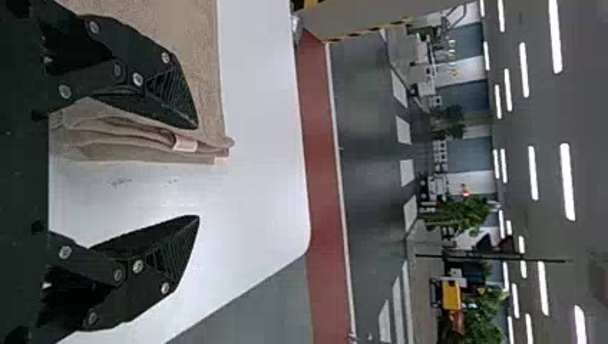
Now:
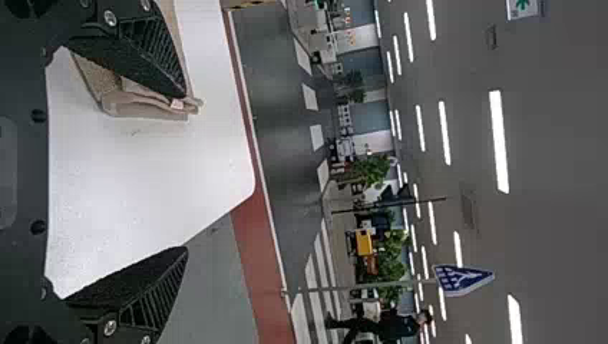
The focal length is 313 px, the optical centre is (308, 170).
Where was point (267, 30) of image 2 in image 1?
[363, 63]
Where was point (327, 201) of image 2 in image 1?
[412, 242]
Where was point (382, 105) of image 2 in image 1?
[484, 142]
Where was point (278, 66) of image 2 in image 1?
[372, 98]
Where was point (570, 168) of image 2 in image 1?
out of view
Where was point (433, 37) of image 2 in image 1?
[558, 70]
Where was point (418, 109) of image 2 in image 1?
[531, 150]
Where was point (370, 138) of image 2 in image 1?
[468, 177]
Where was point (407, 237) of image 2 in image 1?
[507, 297]
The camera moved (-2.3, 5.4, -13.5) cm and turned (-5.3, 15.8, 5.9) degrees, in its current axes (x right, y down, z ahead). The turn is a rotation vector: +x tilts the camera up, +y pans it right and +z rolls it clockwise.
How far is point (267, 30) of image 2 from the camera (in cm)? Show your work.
Match in image 1: (363, 63)
Lens distortion: small
With the camera's turn undone = (363, 63) rotated by (5.3, -15.8, -5.9) degrees = (263, 29)
Disparity in x = 263 - 267 = -4 px, too small to triangulate
Depth by eye: about 447.9 cm
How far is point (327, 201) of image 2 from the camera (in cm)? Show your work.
Match in image 1: (412, 242)
Lens distortion: small
With the camera's turn undone = (412, 242) rotated by (5.3, -15.8, -5.9) degrees = (326, 203)
Disparity in y = 203 - 201 = 2 px, too small to triangulate
Depth by eye: about 704.2 cm
